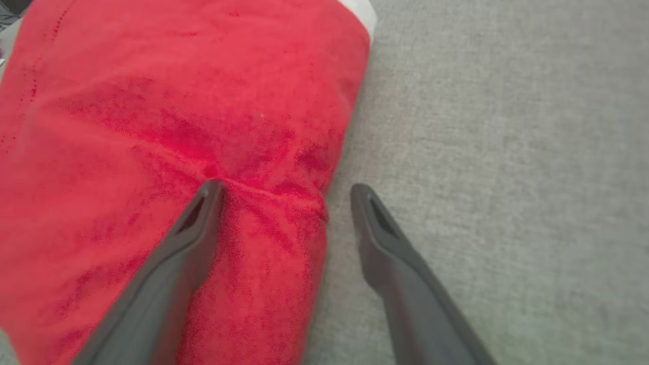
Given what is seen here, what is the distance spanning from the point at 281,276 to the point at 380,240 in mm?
29

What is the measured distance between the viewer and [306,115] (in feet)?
0.330

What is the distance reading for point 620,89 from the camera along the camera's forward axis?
0.120 meters

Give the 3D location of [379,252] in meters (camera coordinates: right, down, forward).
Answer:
(0.014, 0.018, 0.084)

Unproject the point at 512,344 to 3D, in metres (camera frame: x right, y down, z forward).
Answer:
(0.046, 0.040, 0.084)

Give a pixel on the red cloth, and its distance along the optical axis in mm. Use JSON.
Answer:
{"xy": [165, 104], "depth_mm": 99}

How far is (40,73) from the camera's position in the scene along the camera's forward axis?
0.111 metres

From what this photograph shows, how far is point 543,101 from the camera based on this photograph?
12.2cm

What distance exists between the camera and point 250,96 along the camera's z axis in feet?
0.330

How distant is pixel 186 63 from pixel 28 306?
88mm

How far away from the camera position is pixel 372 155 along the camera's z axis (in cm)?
12.1

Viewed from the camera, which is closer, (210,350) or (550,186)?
(210,350)

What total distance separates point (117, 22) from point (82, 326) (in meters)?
0.107

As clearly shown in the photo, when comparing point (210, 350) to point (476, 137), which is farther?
point (476, 137)

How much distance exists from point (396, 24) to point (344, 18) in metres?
0.055

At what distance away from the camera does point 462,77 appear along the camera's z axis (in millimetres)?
136

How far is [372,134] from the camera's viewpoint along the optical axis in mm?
126
